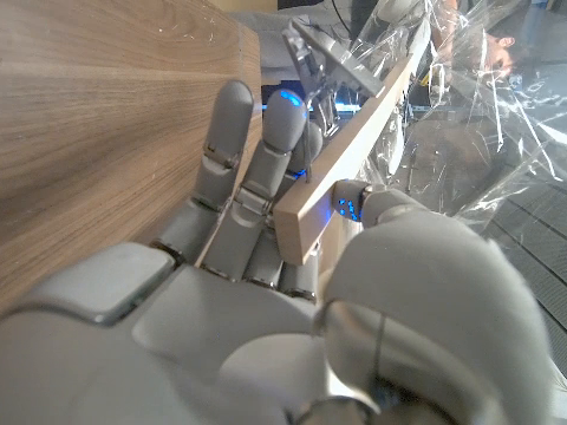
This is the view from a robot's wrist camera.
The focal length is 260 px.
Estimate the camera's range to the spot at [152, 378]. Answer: The spot at [152, 378] has a depth from the camera of 5.2 centimeters.
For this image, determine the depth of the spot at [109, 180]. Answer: From the lens, the spot at [109, 180] is about 27.2 centimeters away.
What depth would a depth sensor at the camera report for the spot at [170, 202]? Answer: The spot at [170, 202] lies at roughly 38.6 centimeters from the camera.
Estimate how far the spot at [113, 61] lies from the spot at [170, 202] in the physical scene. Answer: In the real scene, the spot at [170, 202] and the spot at [113, 61] are separated by 17.2 centimeters, point to point.
